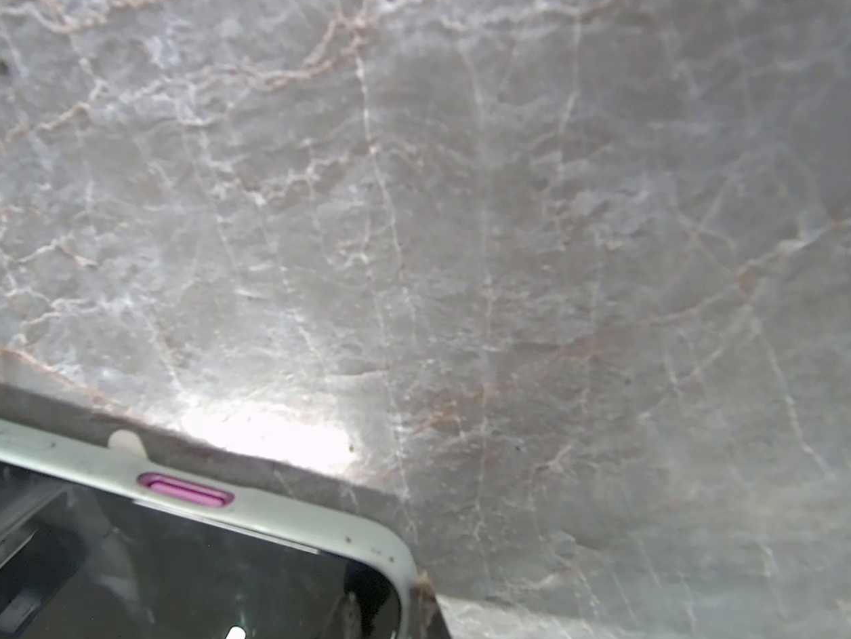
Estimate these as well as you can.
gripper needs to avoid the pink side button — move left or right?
right
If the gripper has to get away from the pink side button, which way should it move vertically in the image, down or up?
down
